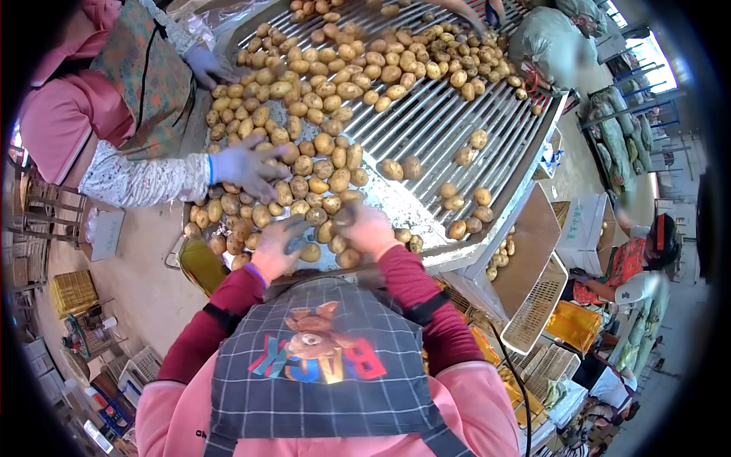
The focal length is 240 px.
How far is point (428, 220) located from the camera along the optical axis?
22.61 inches

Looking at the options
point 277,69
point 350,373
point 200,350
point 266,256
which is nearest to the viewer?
point 350,373

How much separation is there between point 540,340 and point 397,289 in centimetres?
178.6

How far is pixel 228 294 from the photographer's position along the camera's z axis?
34.7 cm

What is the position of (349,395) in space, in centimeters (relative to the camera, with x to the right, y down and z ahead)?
(-0.8, 16.0, 17.6)

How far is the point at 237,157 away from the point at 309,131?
0.194 meters

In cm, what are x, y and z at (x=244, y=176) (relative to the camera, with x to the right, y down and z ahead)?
(-24.3, -10.4, 45.1)

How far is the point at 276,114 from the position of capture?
52.8cm

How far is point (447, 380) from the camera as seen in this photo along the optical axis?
225mm

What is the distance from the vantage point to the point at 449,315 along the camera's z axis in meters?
0.332

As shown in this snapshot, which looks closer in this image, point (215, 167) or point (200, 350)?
point (200, 350)

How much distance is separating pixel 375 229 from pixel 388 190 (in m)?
0.166

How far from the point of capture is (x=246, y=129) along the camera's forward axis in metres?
0.491

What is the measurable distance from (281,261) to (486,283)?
1.751ft

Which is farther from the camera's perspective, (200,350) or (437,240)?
(437,240)

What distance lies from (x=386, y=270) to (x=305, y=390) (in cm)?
27.0

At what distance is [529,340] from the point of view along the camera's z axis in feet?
2.882

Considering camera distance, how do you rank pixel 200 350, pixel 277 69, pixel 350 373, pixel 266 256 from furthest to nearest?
pixel 277 69 → pixel 266 256 → pixel 200 350 → pixel 350 373

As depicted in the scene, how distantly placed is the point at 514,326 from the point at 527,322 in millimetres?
86

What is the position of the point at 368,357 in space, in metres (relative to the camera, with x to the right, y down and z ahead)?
(0.011, 0.143, 0.223)

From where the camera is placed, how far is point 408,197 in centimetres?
56.9

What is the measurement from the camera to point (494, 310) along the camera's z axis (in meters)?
0.569

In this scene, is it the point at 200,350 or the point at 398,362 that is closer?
the point at 398,362
